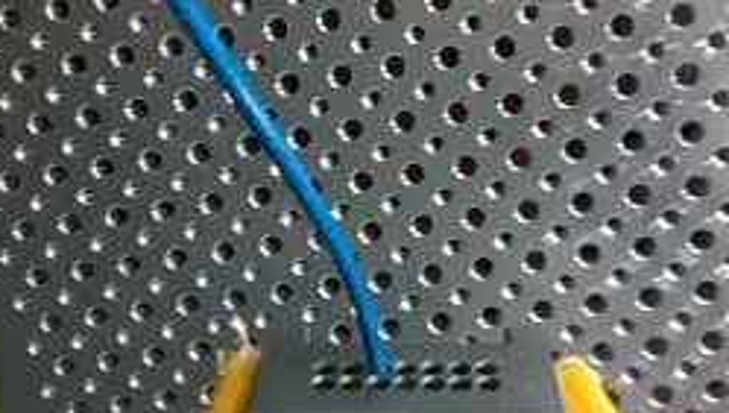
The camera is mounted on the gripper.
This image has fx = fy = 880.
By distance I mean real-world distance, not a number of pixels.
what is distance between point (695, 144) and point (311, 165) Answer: ~0.140 m
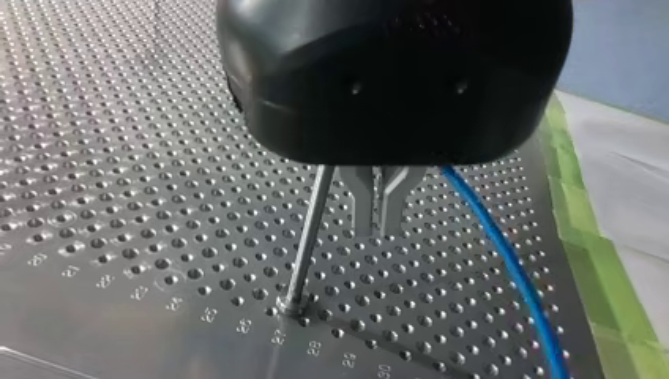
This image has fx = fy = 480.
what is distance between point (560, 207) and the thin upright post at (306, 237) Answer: ~0.304 m
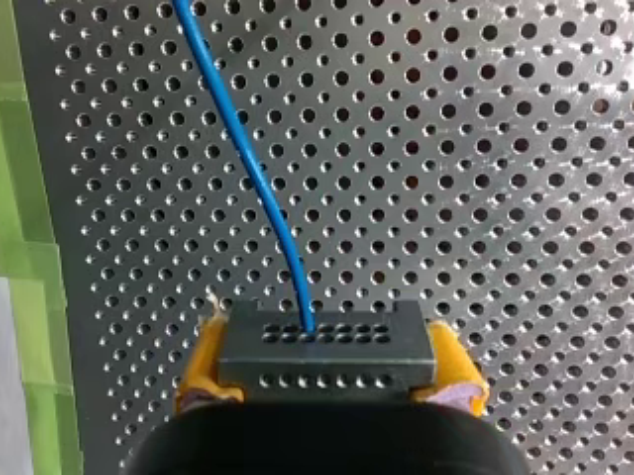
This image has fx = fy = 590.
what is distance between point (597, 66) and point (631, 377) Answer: ~0.188 m
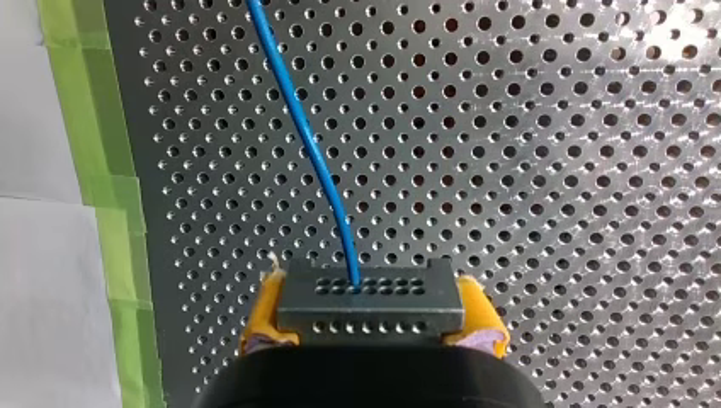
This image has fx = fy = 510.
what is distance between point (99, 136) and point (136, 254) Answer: ~0.096 m
